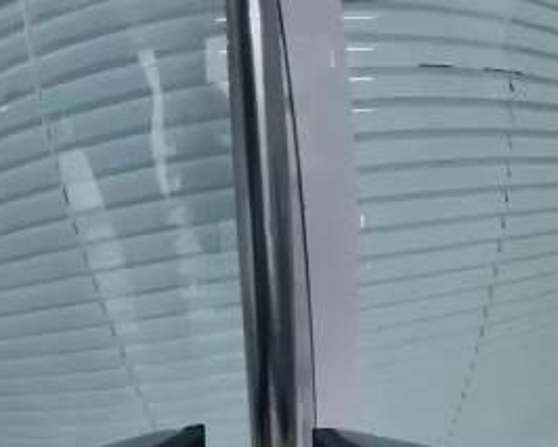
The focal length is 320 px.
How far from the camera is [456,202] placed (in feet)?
0.680

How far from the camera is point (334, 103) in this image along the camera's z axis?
0.176 meters

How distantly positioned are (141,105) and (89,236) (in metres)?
0.088

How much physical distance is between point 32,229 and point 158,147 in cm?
10.3

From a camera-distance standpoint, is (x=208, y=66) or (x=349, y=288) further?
(x=349, y=288)

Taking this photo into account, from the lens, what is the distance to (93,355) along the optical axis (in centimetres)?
19.7

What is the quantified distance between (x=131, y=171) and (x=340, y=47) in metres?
0.137

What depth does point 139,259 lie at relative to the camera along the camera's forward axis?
19.1cm

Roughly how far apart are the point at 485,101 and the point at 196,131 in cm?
18.6

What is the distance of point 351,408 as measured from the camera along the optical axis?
0.242 m

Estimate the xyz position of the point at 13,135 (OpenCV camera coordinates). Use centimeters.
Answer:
(-15.7, -5.9, 15.3)

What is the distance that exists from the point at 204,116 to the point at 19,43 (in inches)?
4.72

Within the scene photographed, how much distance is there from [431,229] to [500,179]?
0.215 ft

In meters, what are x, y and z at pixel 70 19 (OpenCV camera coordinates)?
(-0.112, -0.118, 0.143)

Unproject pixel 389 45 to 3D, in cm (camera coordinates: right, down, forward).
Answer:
(6.4, -10.4, 17.3)

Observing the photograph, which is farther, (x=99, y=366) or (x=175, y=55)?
(x=99, y=366)

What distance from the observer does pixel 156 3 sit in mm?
151

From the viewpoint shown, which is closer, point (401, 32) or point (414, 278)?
point (401, 32)

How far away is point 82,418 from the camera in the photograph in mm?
207

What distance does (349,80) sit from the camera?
173 mm

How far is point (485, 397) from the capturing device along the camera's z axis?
10.61 inches
